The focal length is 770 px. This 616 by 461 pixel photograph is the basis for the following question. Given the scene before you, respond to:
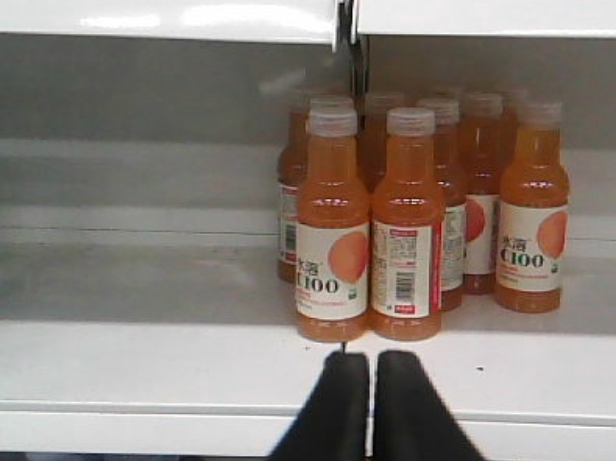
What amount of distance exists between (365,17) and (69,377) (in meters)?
0.359

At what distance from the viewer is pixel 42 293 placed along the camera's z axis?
0.769 metres

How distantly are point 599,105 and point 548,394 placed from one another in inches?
14.48

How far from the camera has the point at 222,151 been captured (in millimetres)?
862

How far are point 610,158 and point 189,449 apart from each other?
1.764 feet

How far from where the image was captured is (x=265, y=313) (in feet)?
2.354

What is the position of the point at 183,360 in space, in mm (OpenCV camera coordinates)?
(-100, 105, 637)

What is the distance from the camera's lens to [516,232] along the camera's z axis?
693 mm

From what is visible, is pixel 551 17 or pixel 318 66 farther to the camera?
pixel 318 66

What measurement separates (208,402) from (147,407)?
43 millimetres

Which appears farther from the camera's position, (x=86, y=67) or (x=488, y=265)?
(x=86, y=67)

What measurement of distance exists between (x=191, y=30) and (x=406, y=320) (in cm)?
30.8

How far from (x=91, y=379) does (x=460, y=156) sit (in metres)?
0.380

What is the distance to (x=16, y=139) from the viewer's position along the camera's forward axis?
2.889ft

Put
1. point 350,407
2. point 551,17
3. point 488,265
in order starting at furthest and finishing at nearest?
point 488,265, point 551,17, point 350,407

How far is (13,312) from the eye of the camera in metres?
0.731

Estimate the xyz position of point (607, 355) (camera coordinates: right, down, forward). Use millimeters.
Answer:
(250, 105, 632)

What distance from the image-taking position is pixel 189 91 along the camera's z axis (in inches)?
33.24

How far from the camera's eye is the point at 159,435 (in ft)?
1.870

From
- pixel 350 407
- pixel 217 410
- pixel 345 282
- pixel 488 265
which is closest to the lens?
pixel 350 407

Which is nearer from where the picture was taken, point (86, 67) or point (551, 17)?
point (551, 17)

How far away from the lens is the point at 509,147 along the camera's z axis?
0.728 m

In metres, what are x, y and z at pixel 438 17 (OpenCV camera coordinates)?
(0.078, -0.127, 0.456)
